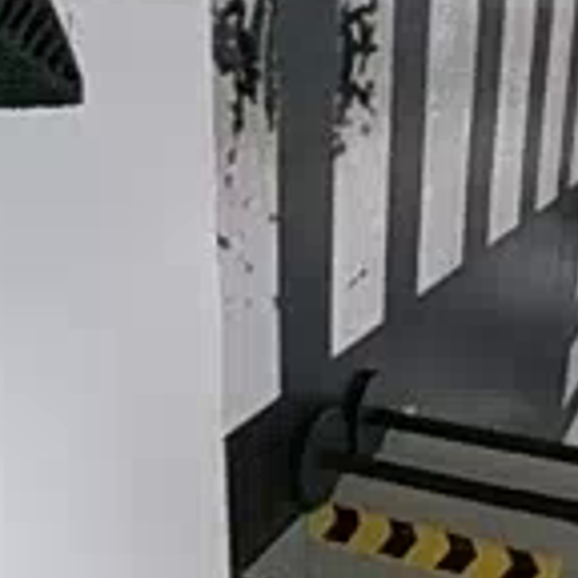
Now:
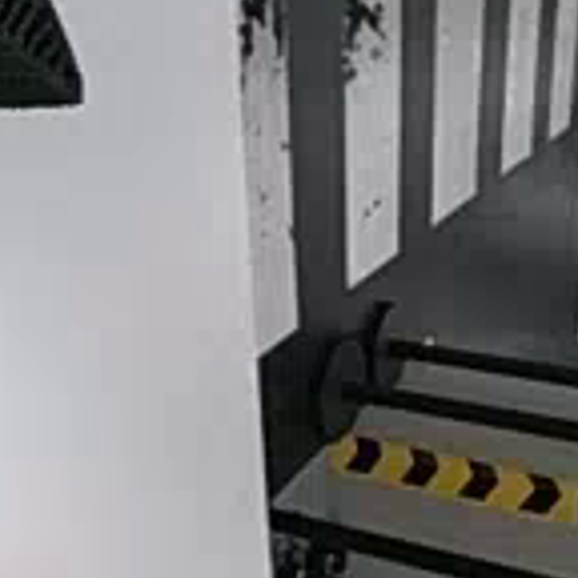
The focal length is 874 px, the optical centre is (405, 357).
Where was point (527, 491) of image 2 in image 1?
[505, 566]
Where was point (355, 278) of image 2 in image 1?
[339, 346]
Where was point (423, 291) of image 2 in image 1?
[407, 359]
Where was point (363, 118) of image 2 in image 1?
[351, 191]
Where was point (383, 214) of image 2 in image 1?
[369, 283]
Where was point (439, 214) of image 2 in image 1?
[425, 284]
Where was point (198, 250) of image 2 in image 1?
[168, 355]
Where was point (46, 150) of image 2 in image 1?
[17, 268]
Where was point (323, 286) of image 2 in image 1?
[306, 354]
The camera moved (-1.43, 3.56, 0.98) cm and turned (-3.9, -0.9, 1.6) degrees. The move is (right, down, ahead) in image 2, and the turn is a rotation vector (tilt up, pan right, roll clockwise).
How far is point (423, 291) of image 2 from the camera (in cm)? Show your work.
Same point in image 1: (407, 359)
Lens distortion: small
Without the rotation = (407, 359) rotated by (3.9, 0.9, -1.6) degrees = (420, 299)
Disparity in y = 299 - 291 = 8 px, too small to triangulate
Depth ≈ 337.1 cm
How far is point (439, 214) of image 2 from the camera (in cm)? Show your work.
Same point in image 1: (425, 284)
Lens distortion: small
Without the rotation = (425, 284) rotated by (3.9, 0.9, -1.6) degrees = (436, 223)
Disparity in y = 223 - 214 = 9 px, too small to triangulate
Depth ≈ 338.1 cm
